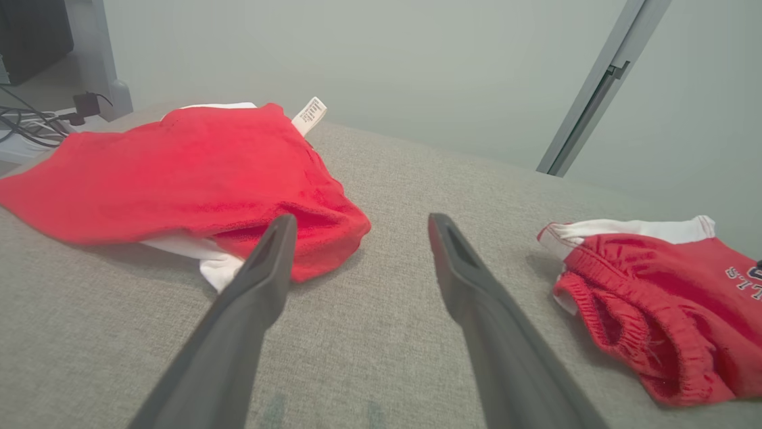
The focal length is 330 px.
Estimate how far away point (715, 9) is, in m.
0.530
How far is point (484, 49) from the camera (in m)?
0.608
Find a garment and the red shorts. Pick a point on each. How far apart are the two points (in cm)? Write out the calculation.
Garment: at (171, 171), depth ≈ 22.9 cm
Red shorts: at (671, 306), depth ≈ 18.5 cm
Gap in the image plane ≈ 32.4 cm
Depth gap = 22.9 - 18.5 = 4.4 cm
Straight-line distance = √(gap in the image plane² + depth gap²) = √(32.4² + 4.4²) = 32.7 cm
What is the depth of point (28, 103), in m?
1.076
